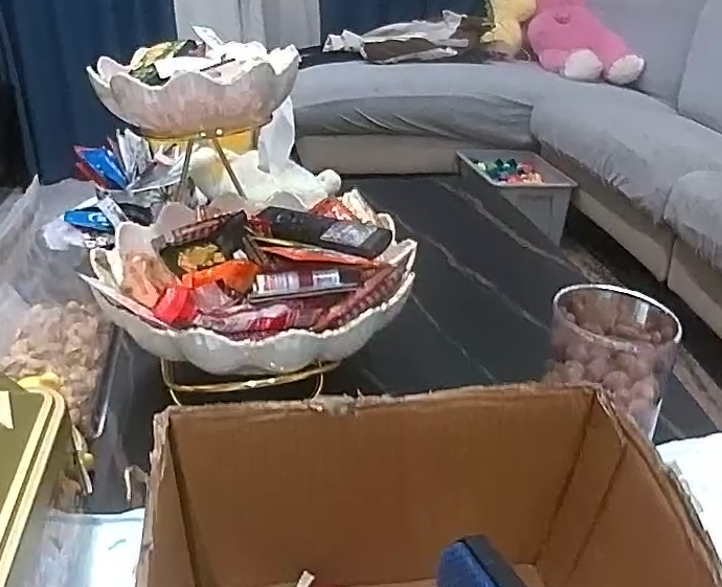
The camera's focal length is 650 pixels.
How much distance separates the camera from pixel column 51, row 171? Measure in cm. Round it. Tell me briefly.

I'd estimate 238 cm.

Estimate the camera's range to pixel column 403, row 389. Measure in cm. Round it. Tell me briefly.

The depth is 57 cm.

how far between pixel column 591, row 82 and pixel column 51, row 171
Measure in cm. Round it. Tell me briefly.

About 212 cm apart.

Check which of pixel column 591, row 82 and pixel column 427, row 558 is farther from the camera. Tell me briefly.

Probably pixel column 591, row 82.

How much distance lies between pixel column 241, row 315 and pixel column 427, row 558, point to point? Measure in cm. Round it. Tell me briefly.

Around 22 cm.

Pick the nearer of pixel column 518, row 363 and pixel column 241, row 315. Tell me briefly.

pixel column 241, row 315

